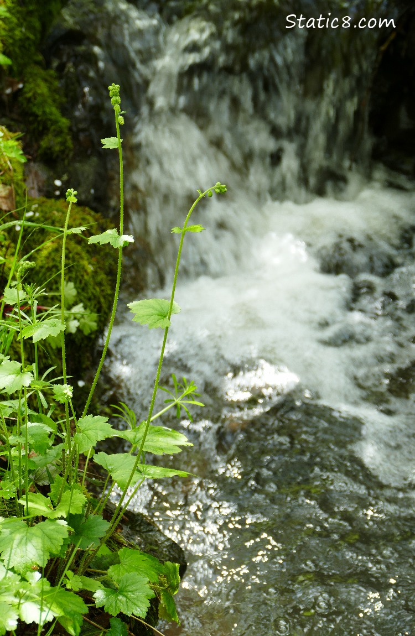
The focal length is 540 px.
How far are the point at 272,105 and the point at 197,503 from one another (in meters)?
4.58

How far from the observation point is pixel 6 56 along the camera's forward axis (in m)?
4.04

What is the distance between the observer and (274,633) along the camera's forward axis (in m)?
2.03

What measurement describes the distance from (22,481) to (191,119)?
4474 millimetres

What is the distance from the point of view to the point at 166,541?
2262mm

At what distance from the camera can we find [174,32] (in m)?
5.20

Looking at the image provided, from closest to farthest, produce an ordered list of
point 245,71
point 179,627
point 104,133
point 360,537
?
point 179,627
point 360,537
point 104,133
point 245,71

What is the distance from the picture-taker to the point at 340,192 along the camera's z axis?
631cm

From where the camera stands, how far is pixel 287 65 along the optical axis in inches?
227

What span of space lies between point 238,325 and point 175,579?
2.43 m

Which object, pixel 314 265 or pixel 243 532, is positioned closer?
pixel 243 532

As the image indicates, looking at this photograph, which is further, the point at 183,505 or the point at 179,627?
the point at 183,505

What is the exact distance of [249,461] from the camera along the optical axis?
9.75ft

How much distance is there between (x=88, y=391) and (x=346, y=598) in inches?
70.3

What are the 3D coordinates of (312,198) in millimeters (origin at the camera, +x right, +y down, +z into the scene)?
(1194, -1357, 6152)

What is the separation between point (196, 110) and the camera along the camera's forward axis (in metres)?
5.32

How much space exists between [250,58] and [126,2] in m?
1.32

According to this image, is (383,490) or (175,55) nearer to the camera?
(383,490)

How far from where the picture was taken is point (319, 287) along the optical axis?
4715 millimetres

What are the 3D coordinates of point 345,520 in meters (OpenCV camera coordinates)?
(0.66, 0.97, 2.58)

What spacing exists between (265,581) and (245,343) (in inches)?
72.1

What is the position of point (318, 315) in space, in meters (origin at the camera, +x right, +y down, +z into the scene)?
(0.88, -0.02, 4.30)

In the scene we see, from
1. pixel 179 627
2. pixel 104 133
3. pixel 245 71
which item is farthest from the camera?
pixel 245 71
